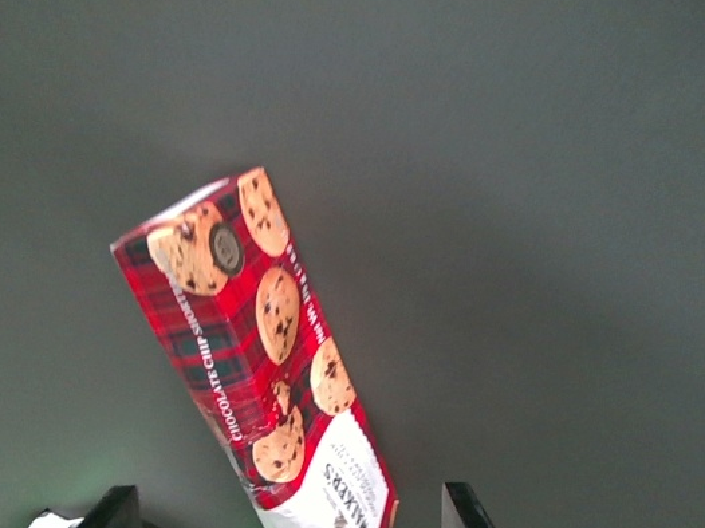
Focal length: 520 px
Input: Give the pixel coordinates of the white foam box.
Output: not in the image
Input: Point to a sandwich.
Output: not in frame
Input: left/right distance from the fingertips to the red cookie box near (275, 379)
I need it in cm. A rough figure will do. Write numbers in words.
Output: left: one centimetre
